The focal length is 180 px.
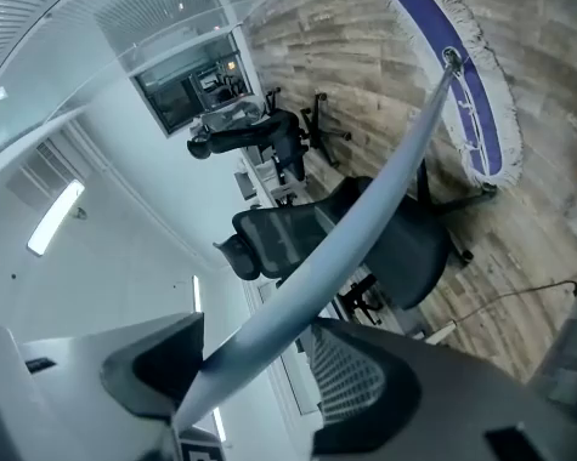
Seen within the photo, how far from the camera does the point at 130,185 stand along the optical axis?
2.665 metres

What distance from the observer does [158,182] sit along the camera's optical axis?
2983 millimetres

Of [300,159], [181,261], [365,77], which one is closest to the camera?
[365,77]

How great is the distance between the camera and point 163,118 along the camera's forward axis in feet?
8.032

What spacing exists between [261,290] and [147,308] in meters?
3.156

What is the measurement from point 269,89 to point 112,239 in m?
3.930

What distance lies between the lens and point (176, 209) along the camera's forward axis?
3579mm

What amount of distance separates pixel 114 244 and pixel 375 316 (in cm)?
454.5

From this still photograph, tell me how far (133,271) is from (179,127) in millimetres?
2920

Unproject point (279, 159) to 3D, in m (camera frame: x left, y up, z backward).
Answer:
(0.064, 0.638, -1.591)

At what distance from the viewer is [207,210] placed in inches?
157.42

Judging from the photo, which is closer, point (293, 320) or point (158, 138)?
point (293, 320)

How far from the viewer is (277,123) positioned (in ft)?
4.616

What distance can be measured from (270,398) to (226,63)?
6671 mm

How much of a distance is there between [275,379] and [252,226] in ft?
13.690

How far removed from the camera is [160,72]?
1.987 metres

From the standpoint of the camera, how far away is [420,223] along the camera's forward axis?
23.19 inches

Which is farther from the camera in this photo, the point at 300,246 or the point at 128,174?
the point at 128,174

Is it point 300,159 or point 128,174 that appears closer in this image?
point 300,159

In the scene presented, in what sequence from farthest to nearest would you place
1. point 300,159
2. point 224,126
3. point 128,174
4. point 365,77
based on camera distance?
point 128,174 > point 224,126 > point 300,159 > point 365,77

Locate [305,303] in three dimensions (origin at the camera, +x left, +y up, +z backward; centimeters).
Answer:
(-1.0, -4.1, -10.0)

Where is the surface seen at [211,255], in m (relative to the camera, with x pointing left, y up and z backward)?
(2.262, -0.758, -5.130)

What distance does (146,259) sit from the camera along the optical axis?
3263mm
